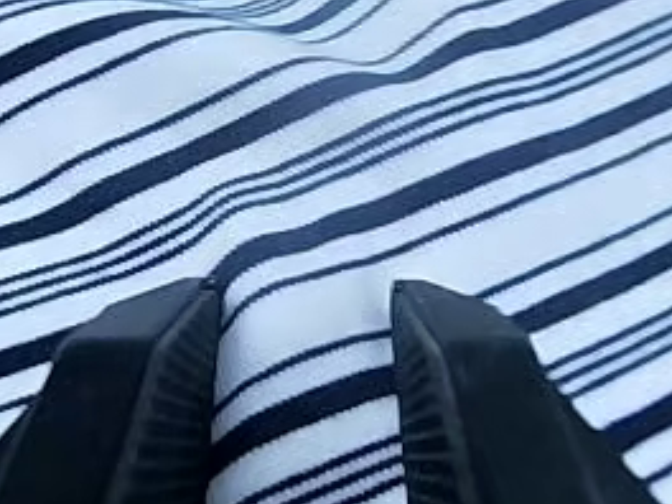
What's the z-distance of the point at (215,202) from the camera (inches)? 4.4
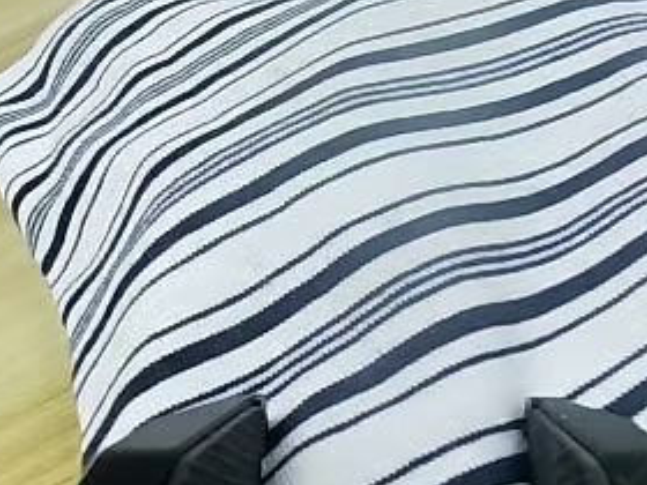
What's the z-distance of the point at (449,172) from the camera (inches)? 4.9
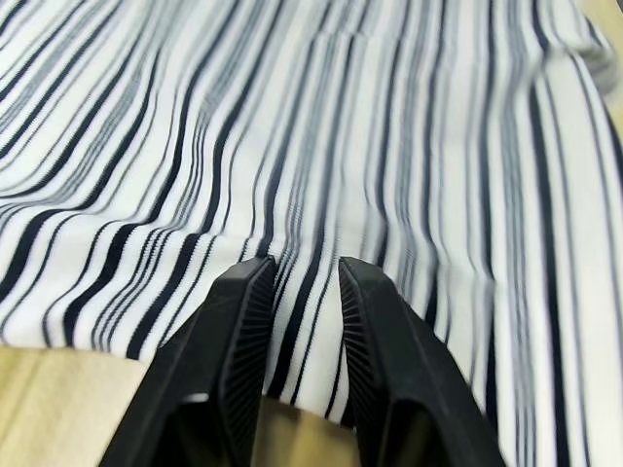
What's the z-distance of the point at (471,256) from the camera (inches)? 4.5
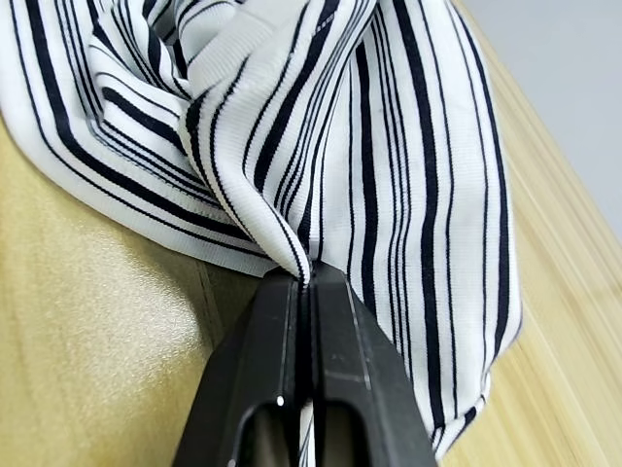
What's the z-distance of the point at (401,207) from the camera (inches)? 3.8
